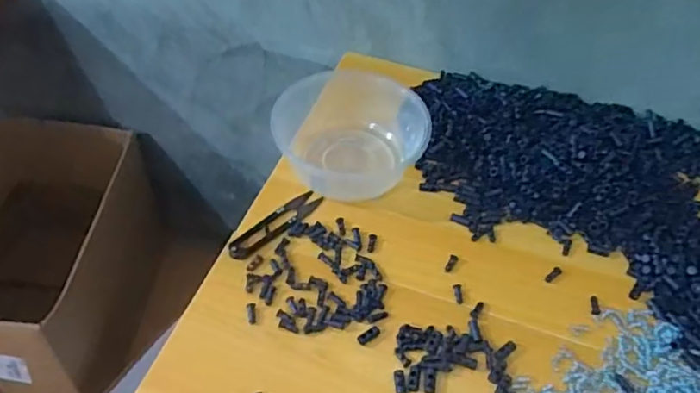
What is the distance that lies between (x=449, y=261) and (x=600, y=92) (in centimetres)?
27.5

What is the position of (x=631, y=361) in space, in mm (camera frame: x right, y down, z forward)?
(217, 127, 461)

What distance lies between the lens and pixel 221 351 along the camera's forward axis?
0.454 m

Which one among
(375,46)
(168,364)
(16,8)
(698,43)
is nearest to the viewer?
(168,364)

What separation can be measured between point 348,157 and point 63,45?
22.22 inches

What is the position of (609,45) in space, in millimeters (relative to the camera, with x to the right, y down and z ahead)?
(266, -155, 614)

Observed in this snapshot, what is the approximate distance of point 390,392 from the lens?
44.0 cm

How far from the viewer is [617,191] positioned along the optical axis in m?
0.540

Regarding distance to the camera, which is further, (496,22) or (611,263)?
(496,22)

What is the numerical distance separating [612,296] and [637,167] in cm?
14.1

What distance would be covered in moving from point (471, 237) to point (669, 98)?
10.73 inches

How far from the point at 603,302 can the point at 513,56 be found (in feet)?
0.948

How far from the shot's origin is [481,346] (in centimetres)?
46.5

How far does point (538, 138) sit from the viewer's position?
0.590m

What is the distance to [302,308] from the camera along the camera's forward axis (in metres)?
0.482

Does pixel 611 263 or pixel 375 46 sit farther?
pixel 375 46

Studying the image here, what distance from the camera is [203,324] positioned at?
0.466 metres

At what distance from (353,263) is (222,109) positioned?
434mm

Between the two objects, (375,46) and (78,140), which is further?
(78,140)

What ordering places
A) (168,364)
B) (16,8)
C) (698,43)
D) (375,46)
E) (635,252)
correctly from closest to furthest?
(168,364), (635,252), (698,43), (375,46), (16,8)

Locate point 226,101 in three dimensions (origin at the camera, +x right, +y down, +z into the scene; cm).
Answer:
(-17.4, -13.4, 84.5)

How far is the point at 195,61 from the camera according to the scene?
81.7 centimetres

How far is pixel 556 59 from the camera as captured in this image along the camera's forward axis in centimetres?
64.0
